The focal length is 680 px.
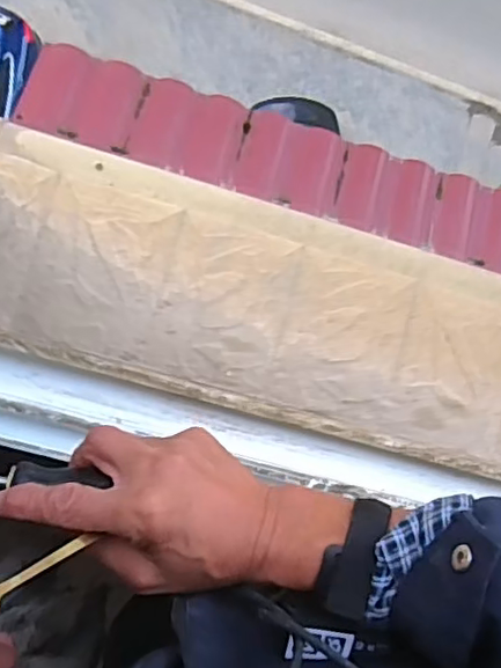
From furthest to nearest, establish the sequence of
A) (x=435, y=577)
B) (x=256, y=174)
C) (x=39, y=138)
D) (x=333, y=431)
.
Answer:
(x=256, y=174), (x=39, y=138), (x=333, y=431), (x=435, y=577)

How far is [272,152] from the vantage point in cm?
132.4

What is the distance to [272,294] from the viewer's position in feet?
1.829

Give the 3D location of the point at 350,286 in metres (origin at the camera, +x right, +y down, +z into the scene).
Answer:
(0.083, -0.037, 0.555)

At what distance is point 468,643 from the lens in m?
0.327

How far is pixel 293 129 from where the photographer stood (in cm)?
133.5

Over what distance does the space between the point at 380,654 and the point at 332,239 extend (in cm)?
34.9

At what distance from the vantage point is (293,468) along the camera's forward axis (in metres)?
0.522

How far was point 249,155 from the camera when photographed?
1316 millimetres

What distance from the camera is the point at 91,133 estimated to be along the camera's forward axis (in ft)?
4.239

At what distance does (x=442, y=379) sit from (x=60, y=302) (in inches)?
12.21

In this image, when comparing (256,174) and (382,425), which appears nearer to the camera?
(382,425)

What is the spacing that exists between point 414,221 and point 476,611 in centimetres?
107.7

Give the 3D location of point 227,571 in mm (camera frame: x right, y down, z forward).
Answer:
(-12, 132, 373)

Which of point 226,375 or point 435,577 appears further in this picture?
point 226,375

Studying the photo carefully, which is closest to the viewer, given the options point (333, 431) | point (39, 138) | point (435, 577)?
point (435, 577)

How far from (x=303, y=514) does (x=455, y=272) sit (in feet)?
1.004

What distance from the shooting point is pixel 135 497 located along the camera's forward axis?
358 mm

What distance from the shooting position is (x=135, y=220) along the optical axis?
563 mm

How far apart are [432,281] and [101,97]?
0.928m

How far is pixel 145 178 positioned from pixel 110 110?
2.525ft

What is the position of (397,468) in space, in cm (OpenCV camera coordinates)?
(12.0, 10.8, 53.4)
